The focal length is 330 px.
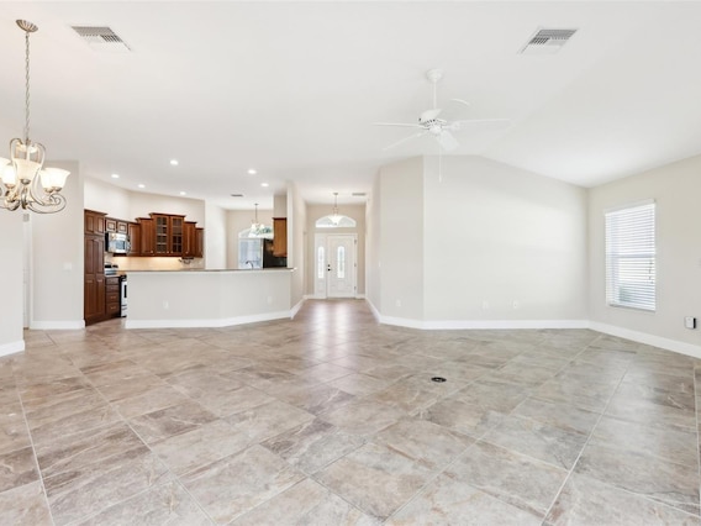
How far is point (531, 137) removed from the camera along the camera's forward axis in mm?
4722

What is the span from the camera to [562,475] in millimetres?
1871

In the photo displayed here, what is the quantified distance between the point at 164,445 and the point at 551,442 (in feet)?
8.27

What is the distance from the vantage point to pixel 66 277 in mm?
5919

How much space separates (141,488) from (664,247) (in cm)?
628

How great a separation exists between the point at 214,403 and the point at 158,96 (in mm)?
3250

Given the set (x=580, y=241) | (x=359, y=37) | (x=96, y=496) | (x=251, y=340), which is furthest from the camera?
(x=580, y=241)

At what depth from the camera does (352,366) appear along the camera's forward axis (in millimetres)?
3794

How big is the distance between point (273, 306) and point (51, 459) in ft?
16.2

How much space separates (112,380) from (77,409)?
0.67 m

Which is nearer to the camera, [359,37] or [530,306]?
[359,37]

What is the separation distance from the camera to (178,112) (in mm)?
4038

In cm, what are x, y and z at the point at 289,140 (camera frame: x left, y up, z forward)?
(91, 183, 497)

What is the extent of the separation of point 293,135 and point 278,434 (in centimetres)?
391

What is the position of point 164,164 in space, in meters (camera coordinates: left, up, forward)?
(3.47, 1.84, 6.23)

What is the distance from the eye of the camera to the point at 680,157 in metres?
4.32

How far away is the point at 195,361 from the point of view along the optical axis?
157 inches

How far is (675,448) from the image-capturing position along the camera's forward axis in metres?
2.16

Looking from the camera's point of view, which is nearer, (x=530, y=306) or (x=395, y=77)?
(x=395, y=77)

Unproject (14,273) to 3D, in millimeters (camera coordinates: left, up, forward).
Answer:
(4553, -140, 4493)

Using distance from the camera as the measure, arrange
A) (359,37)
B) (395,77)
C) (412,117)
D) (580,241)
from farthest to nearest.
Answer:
1. (580,241)
2. (412,117)
3. (395,77)
4. (359,37)

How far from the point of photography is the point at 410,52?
2.89 metres

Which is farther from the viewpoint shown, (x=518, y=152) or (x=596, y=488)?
(x=518, y=152)
